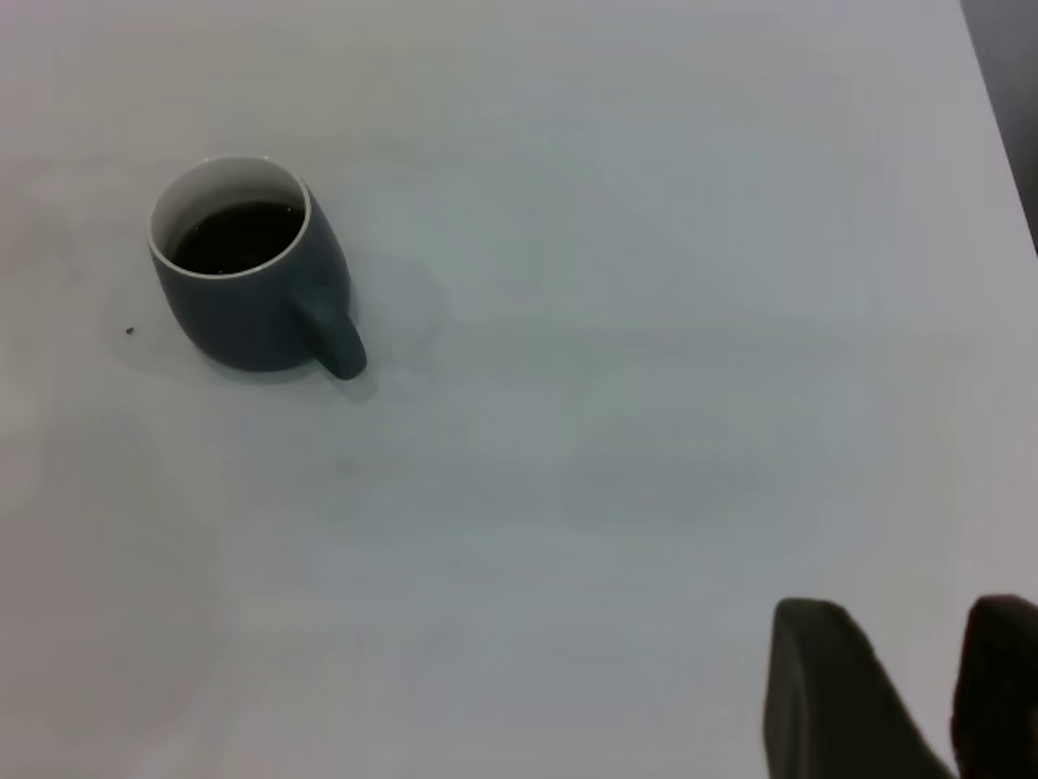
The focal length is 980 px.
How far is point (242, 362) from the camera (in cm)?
53.6
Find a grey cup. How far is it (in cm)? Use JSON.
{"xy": [276, 315], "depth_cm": 50.5}
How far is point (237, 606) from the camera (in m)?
0.48
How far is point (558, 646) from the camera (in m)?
0.47
